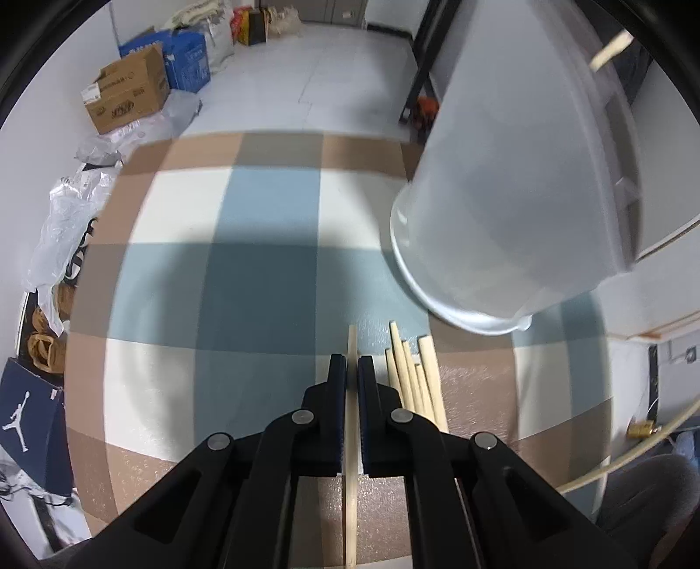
In this image, the depth of point (374, 264) is roughly 15.2cm.
The depth of point (473, 250) is 9.6cm.
The camera's distance to point (404, 233) comes out to 13.7cm.
